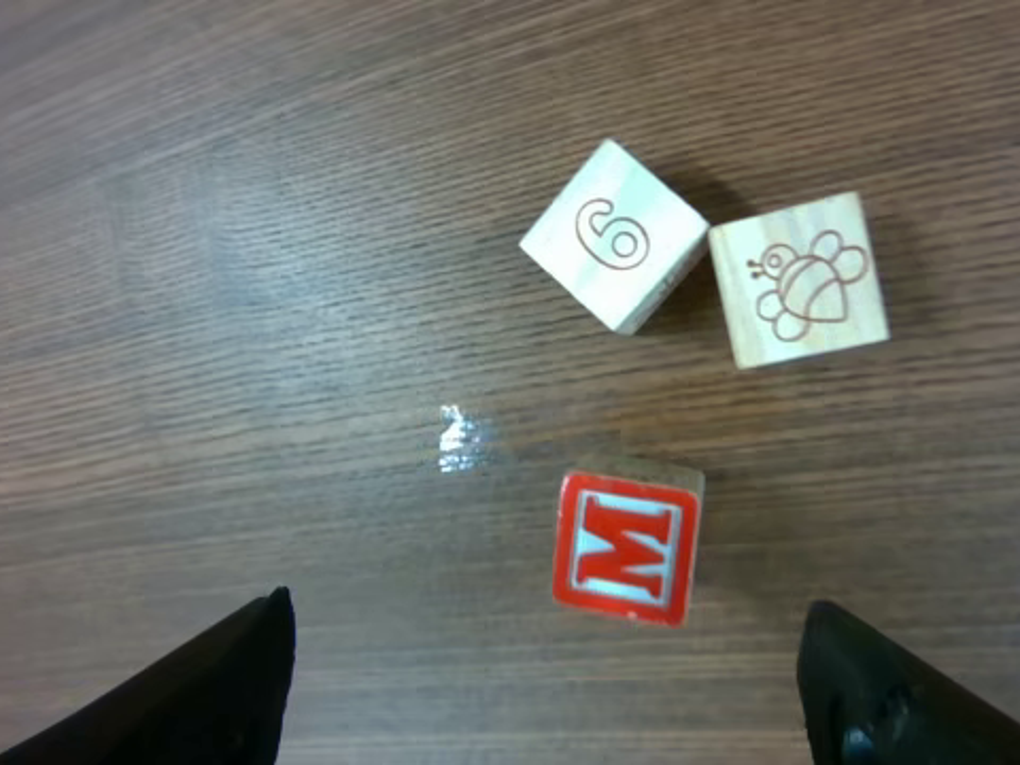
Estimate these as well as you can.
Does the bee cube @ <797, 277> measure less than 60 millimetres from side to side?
Yep
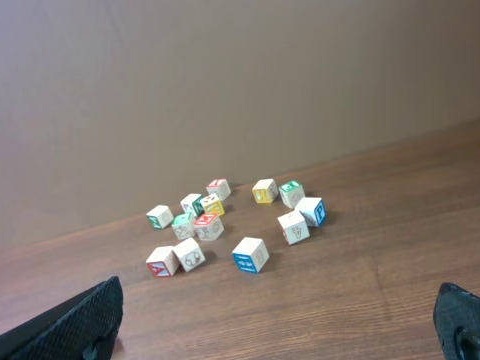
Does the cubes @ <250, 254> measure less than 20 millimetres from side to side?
Nope
